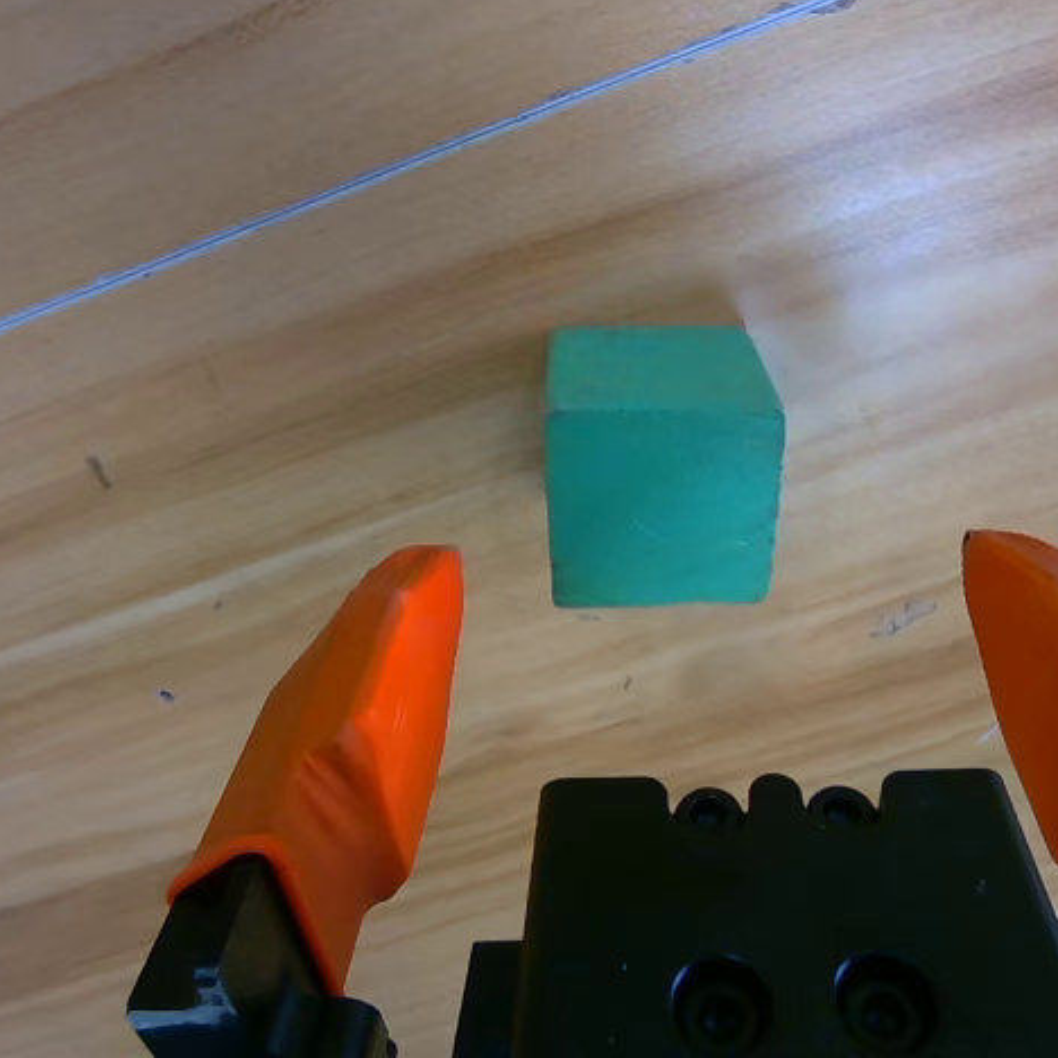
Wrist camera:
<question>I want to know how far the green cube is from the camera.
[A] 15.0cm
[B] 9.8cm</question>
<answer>A</answer>
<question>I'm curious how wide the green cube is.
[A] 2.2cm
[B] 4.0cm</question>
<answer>B</answer>
